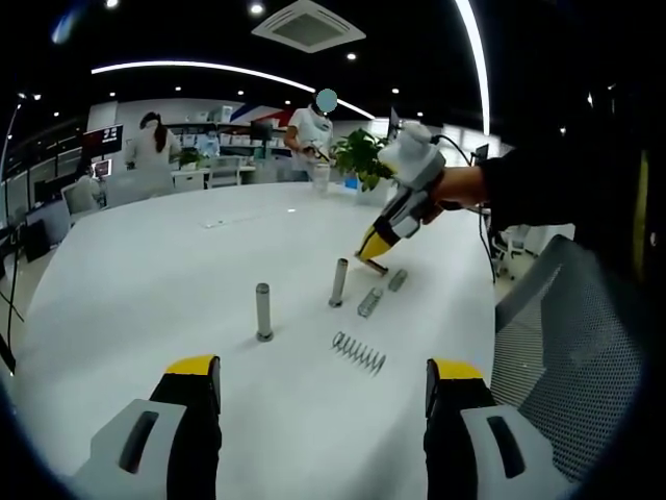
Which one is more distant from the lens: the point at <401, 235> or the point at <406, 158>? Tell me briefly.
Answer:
That would be the point at <401, 235>.
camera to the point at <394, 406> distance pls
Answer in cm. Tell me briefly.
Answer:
Estimated at 14.2 cm.
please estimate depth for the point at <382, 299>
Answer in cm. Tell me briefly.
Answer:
28.6 cm from the camera.
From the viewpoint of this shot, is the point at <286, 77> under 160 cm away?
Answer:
no
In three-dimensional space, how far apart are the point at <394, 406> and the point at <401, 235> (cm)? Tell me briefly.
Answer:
My estimate is 20.7 cm.
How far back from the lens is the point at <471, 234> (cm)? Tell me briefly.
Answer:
It's about 74.9 cm away.
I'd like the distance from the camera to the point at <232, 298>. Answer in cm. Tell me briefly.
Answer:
I'd say 24.8 cm.
